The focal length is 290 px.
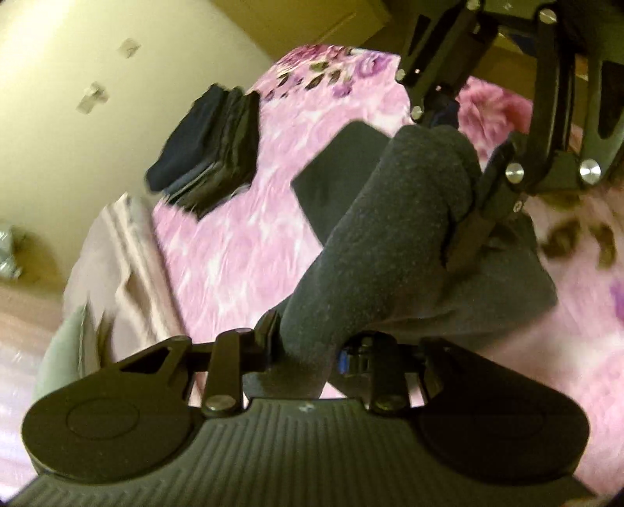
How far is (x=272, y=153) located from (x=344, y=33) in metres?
1.567

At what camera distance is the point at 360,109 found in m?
0.523

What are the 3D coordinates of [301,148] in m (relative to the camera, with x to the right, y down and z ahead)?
(-0.013, -0.223, 0.585)

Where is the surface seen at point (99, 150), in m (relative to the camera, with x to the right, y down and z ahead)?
(-1.265, -0.625, 1.346)

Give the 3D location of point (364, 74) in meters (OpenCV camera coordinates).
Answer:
(0.126, -0.402, 0.553)

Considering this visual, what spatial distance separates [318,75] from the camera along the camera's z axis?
0.654 metres

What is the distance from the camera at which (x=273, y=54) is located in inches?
56.59

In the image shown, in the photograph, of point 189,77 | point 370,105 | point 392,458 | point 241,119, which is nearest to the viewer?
point 392,458

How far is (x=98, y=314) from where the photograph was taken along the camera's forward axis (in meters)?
0.590

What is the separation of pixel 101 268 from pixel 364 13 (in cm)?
210.2

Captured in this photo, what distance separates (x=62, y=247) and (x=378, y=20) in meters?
2.805

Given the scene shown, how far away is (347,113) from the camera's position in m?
0.540

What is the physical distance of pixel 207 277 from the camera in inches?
24.64

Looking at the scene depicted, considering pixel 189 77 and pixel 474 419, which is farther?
pixel 189 77

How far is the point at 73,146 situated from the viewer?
1.218m

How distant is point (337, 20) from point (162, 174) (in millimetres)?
1643

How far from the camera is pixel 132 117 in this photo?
1341mm

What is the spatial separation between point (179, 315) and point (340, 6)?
1966 millimetres

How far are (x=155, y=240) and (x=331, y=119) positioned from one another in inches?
25.62

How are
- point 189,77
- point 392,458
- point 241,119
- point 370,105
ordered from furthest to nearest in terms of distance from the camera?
point 189,77
point 241,119
point 370,105
point 392,458

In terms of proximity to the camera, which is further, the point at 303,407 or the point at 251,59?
the point at 251,59

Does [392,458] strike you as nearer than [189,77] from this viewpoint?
Yes

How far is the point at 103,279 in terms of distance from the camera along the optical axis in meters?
0.656
